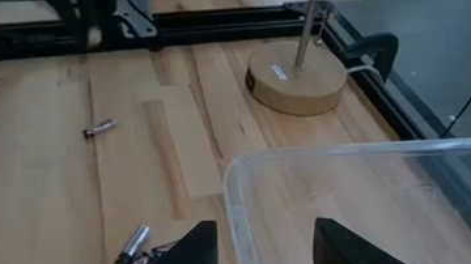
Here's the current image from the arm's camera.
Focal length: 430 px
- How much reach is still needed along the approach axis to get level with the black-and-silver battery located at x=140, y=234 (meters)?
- Approximately 0.272 m.
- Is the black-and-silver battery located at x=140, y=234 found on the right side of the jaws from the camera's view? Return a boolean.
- False
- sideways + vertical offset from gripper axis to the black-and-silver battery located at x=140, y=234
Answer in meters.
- Left 0.086 m and down 0.158 m.
